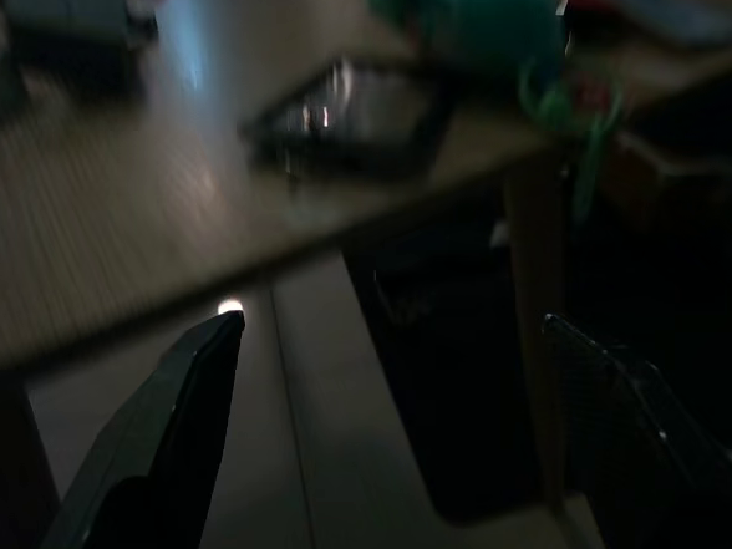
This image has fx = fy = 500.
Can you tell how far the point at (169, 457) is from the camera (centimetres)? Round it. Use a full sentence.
Looking through the camera, the point at (169, 457) is about 7 cm away.
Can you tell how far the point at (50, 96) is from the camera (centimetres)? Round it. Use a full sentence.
Looking through the camera, the point at (50, 96) is about 24 cm away.
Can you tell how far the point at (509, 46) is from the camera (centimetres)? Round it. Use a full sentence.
Looking through the camera, the point at (509, 46) is about 20 cm away.
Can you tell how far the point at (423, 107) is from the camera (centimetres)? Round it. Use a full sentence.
Looking through the camera, the point at (423, 107) is about 22 cm away.
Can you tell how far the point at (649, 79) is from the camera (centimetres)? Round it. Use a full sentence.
Looking through the camera, the point at (649, 79) is about 25 cm away.
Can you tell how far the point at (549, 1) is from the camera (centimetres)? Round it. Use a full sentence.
Looking through the camera, the point at (549, 1) is about 21 cm away.
